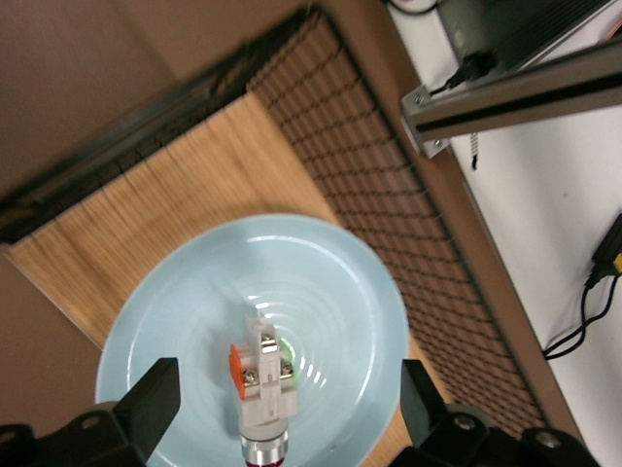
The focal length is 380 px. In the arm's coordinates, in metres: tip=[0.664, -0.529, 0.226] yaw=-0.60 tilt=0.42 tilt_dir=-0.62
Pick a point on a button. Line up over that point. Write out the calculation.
Button: pixel (265, 375)
Spot straight below the gripper: (264, 348)
Error right in the picture ≈ 0.000 m
Error up in the picture ≈ -0.014 m
Picture right, in the arm's axes = (cos(yaw), sin(yaw)) = (cos(-0.60), sin(-0.60)) = (0.825, -0.565)
Picture up, in the arm's axes = (-sin(yaw), cos(yaw)) = (0.565, 0.825)
Move = error right × picture right + error up × picture up = 0.000 × (0.825, -0.565) + (-0.014) × (0.565, 0.825) = (-0.008, -0.012) m
Goal = tip + move = (0.664, -0.529) + (-0.008, -0.012) = (0.656, -0.541) m
Length of the move = √((-0.008)² + (-0.012)²) = 0.014 m
Lined up before the move (within 0.02 m)? 0.014 < 0.02, so yes
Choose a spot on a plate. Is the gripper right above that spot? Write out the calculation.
Plate: pixel (321, 272)
Spot straight below the gripper: (264, 348)
Error right in the picture ≈ 0.046 m
Error up in the picture ≈ 0.032 m
Picture right, in the arm's axes = (cos(yaw), sin(yaw)) = (cos(-0.60), sin(-0.60)) = (0.825, -0.565)
Picture up, in the arm's axes = (-sin(yaw), cos(yaw)) = (0.565, 0.825)
Move = error right × picture right + error up × picture up = 0.046 × (0.825, -0.565) + 0.032 × (0.565, 0.825) = (0.056, 0.000) m
Goal = tip + move = (0.664, -0.529) + (0.056, 0.000) = (0.720, -0.529) m
Length of the move = √(0.056² + 0.000²) = 0.056 m
Lined up (within 0.02 m)? 0.056 ≥ 0.02, so no
